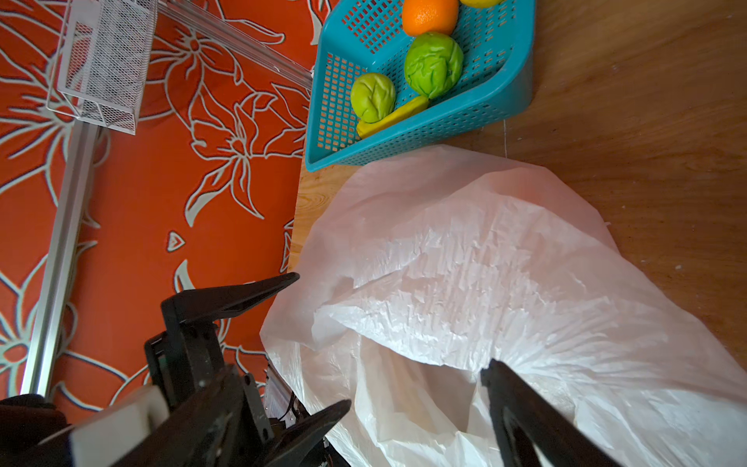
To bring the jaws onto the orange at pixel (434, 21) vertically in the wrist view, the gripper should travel 15 cm up.
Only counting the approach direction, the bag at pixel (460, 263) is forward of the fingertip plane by 8 cm.
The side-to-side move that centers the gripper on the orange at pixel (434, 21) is 9 cm right.
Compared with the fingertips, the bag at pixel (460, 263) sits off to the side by 7 cm right.
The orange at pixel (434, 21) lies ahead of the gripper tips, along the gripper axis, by 34 cm.
